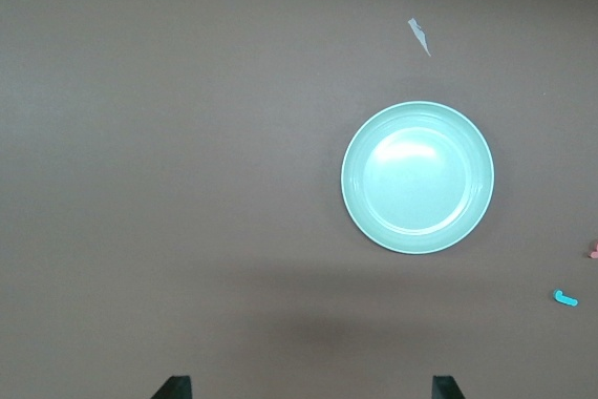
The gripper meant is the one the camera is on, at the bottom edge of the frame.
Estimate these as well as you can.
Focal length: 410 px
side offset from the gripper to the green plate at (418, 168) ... 115 mm to the right
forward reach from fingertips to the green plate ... 390 mm
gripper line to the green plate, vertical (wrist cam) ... 111 mm up
